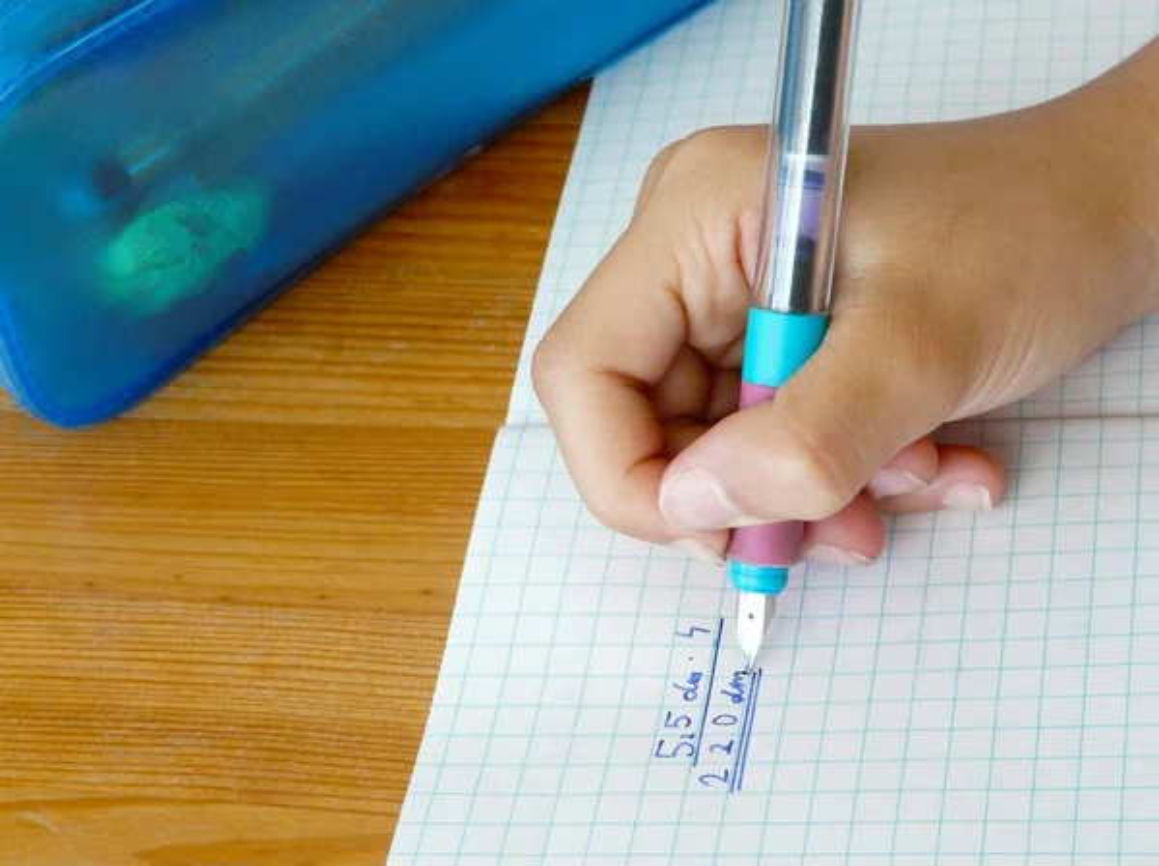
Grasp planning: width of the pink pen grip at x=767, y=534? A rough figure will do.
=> 1 cm
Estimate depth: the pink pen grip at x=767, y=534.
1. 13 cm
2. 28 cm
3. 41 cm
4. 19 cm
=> 3
